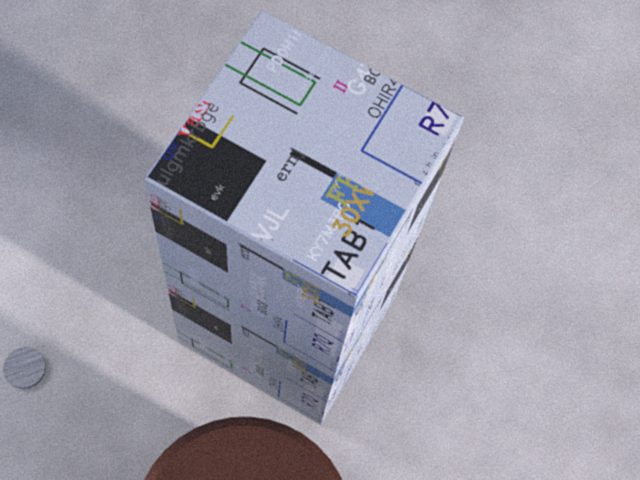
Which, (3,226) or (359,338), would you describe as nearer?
(359,338)

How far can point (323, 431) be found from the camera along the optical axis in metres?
0.516

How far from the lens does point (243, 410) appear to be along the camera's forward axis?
51.8 cm

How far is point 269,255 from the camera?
13.85 inches

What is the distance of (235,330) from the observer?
45.2 centimetres

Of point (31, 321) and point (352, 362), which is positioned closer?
point (352, 362)

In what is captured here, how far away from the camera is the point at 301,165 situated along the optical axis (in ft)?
1.168

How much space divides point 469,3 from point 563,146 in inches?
3.48

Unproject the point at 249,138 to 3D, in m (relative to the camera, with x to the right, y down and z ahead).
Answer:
(-0.021, -0.031, 0.358)

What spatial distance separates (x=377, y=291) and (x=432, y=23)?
0.223 m

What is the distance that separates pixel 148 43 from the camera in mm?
577

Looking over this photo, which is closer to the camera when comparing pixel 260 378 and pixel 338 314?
pixel 338 314

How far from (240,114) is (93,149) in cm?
21.2

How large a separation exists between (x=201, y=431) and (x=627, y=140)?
27.8 cm

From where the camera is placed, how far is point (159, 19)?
582 mm

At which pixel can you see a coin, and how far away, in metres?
[24, 367], 0.517 metres

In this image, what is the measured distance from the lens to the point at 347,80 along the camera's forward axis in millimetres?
367

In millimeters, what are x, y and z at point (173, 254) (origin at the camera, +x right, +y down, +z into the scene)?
(-50, 5, 407)
